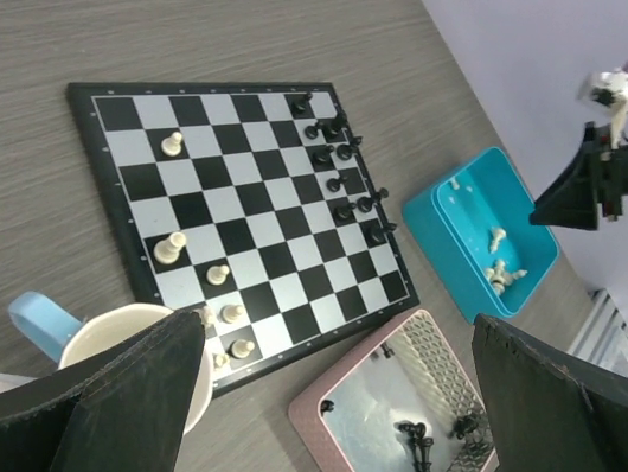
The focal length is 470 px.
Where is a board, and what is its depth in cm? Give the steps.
Location: (244, 190)
Edge pixels: (196, 83), (299, 357)
Size in pixels = sqrt((299 - 196)^2 + (357 - 83)^2) = 293 px
Physical size ≈ 27.8 cm
Depth = focal length * physical size / size in pixels = 470 * 27.8 / 293 = 44.6 cm
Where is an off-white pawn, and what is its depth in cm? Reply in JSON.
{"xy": [242, 349], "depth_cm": 38.6}
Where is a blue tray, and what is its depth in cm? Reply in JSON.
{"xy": [494, 192], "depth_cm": 68.3}
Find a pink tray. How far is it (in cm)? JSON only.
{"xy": [415, 382], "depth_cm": 51.1}
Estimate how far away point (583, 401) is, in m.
0.081
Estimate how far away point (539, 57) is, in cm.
71.6
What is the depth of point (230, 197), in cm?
42.8
